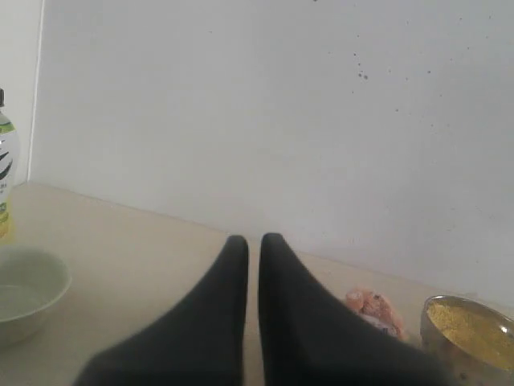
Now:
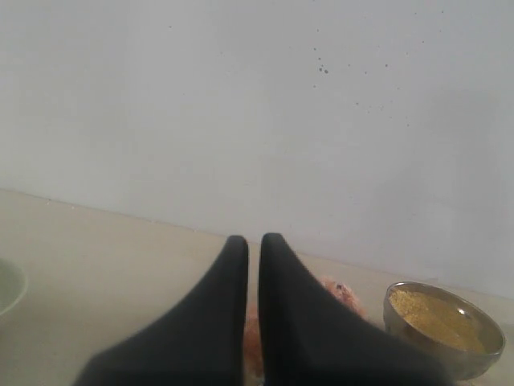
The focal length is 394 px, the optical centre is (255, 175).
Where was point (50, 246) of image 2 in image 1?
[92, 243]
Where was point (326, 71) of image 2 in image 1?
[365, 77]
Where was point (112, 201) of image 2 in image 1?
[150, 201]
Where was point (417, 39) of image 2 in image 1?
[462, 45]
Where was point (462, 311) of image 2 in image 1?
[504, 329]
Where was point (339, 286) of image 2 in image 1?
[376, 297]
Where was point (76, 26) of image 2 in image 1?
[122, 33]
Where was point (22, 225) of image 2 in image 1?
[66, 222]
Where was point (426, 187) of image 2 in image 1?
[468, 198]
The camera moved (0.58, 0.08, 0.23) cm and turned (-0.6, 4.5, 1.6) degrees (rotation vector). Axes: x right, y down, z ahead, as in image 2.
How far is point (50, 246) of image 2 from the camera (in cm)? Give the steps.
Same point in image 1: (92, 243)
Lens distortion: small
Without the rotation = (92, 243) rotated by (0.6, -4.5, -1.6) degrees = (57, 246)
Disparity in x = 57 − 50 = 7 px, too small to triangulate
Estimated depth ≈ 56.9 cm
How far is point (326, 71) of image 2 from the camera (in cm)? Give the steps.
Same point in image 1: (365, 77)
Lens distortion: small
Without the rotation = (365, 77) rotated by (0.6, -4.5, -1.6) degrees = (330, 72)
Disparity in x = 330 − 326 = 4 px, too small to triangulate
Estimated depth ≈ 61.3 cm
